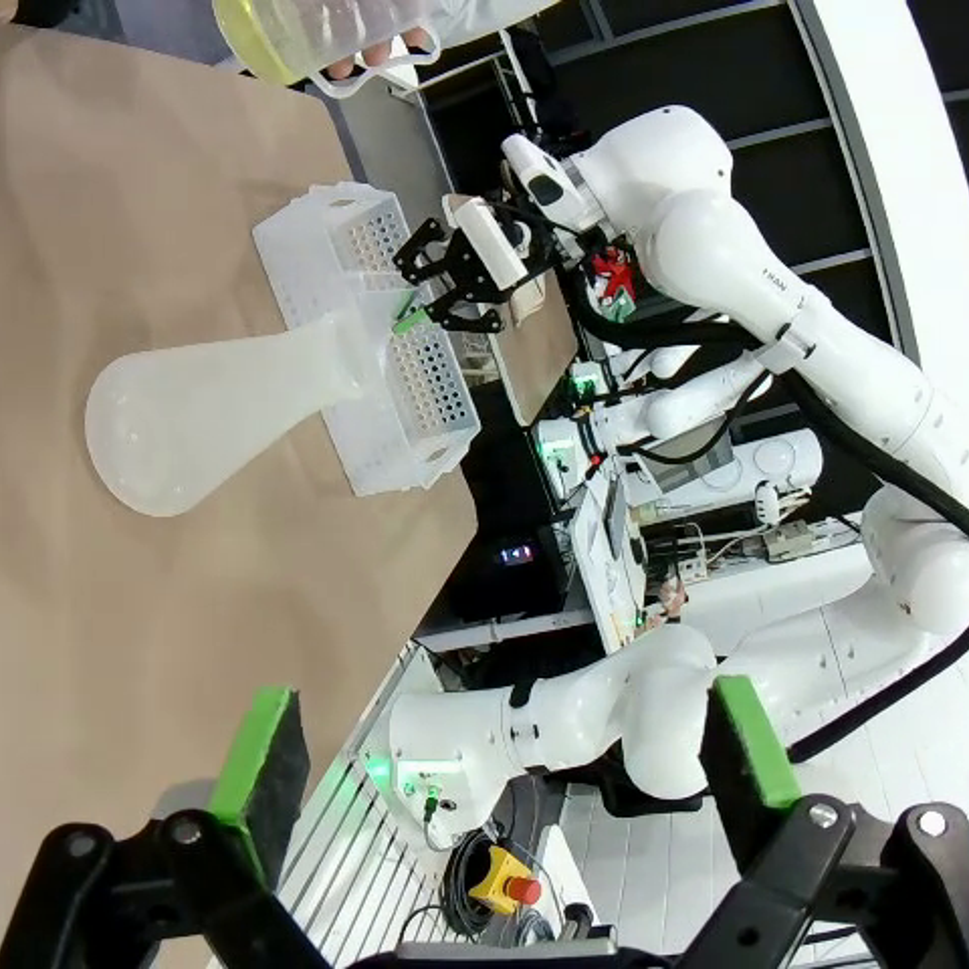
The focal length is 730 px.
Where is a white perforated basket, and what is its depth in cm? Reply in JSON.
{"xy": [319, 243], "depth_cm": 58.1}
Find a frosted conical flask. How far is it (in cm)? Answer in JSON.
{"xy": [180, 414], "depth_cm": 40.6}
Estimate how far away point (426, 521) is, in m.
0.80
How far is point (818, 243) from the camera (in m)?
3.91
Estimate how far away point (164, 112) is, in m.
0.50
